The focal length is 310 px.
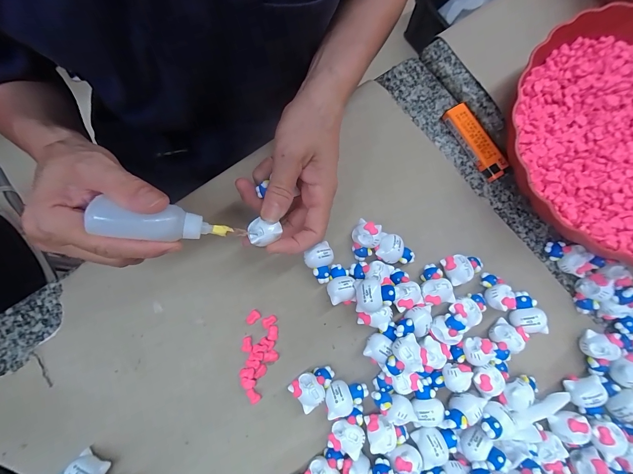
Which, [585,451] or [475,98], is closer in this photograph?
[585,451]

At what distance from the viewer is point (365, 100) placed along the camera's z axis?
30.8cm

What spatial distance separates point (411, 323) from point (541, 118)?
224 millimetres

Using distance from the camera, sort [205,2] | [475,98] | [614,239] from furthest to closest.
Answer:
1. [475,98]
2. [614,239]
3. [205,2]

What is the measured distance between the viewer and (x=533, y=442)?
230 mm

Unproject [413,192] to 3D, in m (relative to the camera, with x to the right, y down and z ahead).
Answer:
(0.089, -0.040, 0.279)

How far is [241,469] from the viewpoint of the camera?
241 millimetres

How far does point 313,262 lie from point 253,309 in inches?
2.63

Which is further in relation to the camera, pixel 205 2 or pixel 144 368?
pixel 144 368

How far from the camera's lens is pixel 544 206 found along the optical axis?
0.25m

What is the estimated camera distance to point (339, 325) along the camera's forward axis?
266 millimetres

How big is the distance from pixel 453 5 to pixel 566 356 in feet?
4.14

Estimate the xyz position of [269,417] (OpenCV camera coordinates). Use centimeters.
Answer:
(-3.9, 14.8, 25.0)

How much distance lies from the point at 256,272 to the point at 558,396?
0.868 ft

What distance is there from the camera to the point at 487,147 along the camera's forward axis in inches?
11.39

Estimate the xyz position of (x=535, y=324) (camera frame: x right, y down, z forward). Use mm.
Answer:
(179, 71, 250)

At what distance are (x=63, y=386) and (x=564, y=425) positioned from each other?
15.63 inches

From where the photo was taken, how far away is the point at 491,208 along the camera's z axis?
291 mm

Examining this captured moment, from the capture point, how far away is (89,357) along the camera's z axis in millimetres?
253

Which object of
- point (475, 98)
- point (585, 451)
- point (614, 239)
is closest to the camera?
point (585, 451)

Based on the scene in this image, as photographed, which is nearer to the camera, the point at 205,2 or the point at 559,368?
the point at 205,2

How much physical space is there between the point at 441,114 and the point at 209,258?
265 millimetres

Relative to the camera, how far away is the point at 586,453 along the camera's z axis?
23.6 cm
